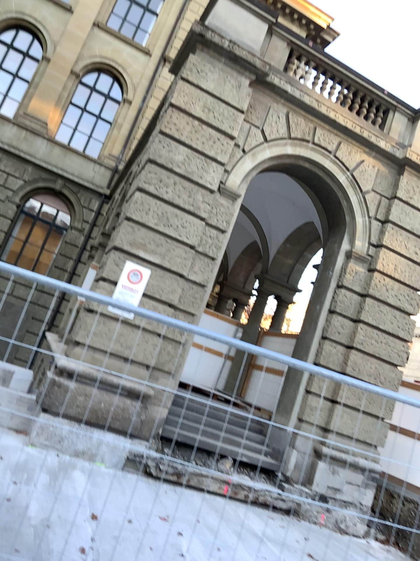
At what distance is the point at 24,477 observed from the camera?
2082 millimetres

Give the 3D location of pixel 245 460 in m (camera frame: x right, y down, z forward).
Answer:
(0.17, 0.88, 2.23)

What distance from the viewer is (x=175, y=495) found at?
7.19 ft

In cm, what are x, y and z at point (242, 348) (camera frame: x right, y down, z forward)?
(16, 36, 226)

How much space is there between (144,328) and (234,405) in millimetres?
573

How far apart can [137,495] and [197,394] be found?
529mm

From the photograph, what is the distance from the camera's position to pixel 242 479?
7.22 feet

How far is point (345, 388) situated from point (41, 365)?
4.84 feet

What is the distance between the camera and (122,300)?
2.27m

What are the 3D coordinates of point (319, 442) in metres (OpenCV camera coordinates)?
(0.54, 0.82, 2.28)

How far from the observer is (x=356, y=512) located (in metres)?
2.25

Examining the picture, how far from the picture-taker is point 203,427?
7.30 ft

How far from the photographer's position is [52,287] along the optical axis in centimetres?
222

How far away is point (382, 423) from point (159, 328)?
4.01 ft

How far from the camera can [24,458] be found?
2.07 m

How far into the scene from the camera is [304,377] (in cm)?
233
